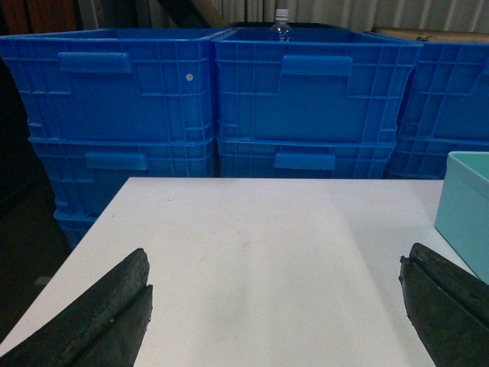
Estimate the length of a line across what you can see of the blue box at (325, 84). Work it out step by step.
Real size ≈ 29.4 cm
Edges: (219, 82), (404, 87)
Size in pixels = √((404 - 219)² + (87 - 82)²) = 185 px
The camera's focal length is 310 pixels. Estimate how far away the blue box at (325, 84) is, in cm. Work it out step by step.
Depth = focal length · real size / size in pixels = 310 · 29.4 / 185 = 49.3 cm
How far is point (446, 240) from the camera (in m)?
0.391
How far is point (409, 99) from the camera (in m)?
0.537
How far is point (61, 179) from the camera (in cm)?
54.7
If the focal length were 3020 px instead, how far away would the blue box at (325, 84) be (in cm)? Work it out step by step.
Depth = focal length · real size / size in pixels = 3020 · 29.4 / 185 = 479.9 cm
